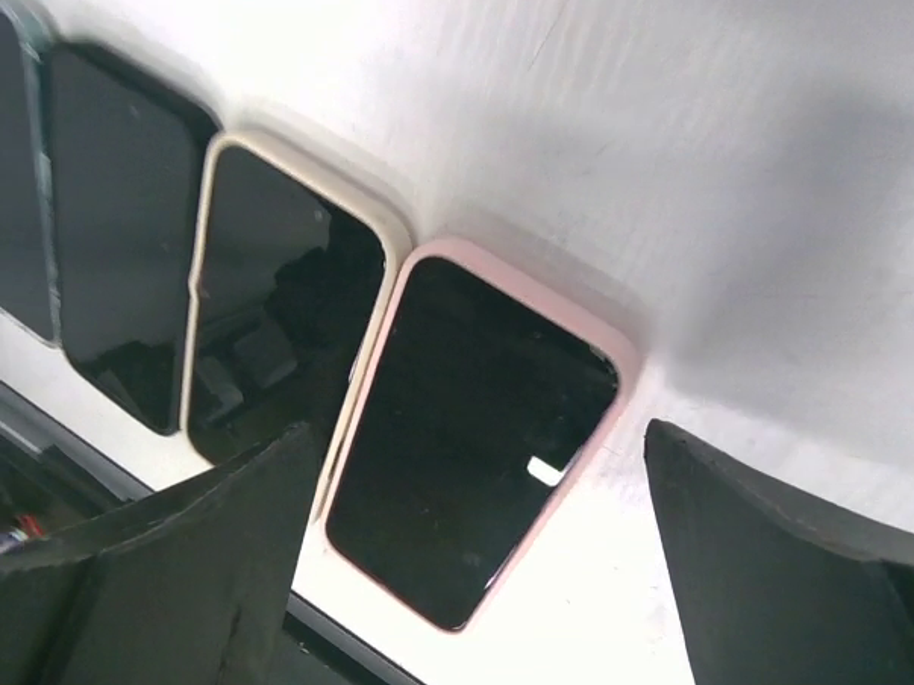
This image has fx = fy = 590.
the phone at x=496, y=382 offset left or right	right 0.004 m
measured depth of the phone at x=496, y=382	0.176 m
